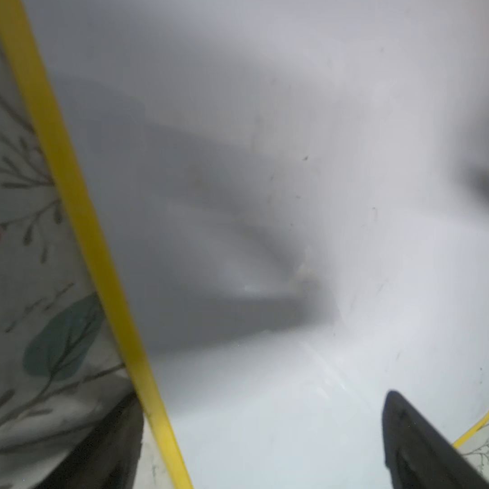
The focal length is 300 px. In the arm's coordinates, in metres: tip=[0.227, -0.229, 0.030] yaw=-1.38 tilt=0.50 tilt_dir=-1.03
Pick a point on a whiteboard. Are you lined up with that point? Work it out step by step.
Whiteboard: pixel (303, 117)
Spot straight below the gripper: (236, 369)
Error right in the picture ≈ 0.025 m
Error up in the picture ≈ 0.082 m
Picture right, in the arm's axes = (cos(yaw), sin(yaw)) = (cos(-1.38), sin(-1.38)) = (0.190, -0.982)
Picture up, in the arm's axes = (-sin(yaw), cos(yaw)) = (0.982, 0.190)
Move = error right · picture right + error up · picture up = 0.025 · (0.190, -0.982) + 0.082 · (0.982, 0.190) = (0.085, -0.009) m
New position = tip + move = (0.227, -0.229) + (0.085, -0.009) = (0.312, -0.238) m
Distance to move = √(0.085² + (-0.009)²) = 0.085 m
Lined up (within 0.02 m)? 0.085 ≥ 0.02, so no
